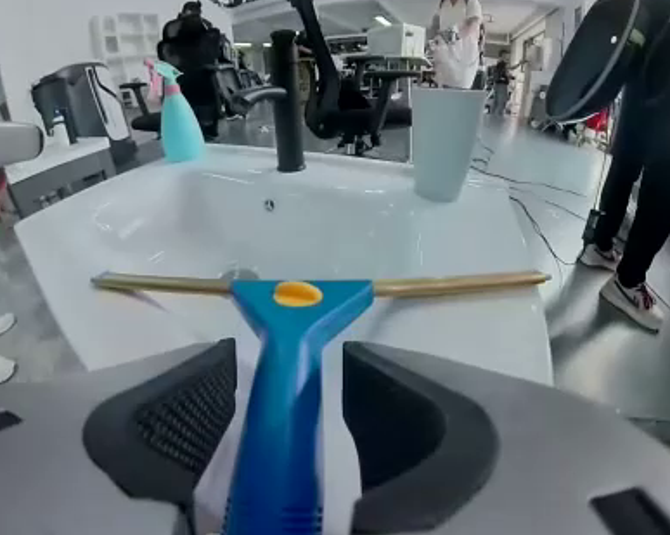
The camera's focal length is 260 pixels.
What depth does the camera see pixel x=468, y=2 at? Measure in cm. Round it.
~146 centimetres.

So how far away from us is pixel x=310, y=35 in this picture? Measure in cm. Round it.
~86 centimetres.

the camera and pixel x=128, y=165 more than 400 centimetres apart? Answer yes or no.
No.

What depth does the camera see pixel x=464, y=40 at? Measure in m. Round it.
~1.68 metres.

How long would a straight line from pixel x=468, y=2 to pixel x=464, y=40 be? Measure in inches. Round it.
~14 inches.

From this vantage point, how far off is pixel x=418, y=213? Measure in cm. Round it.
~29 centimetres.

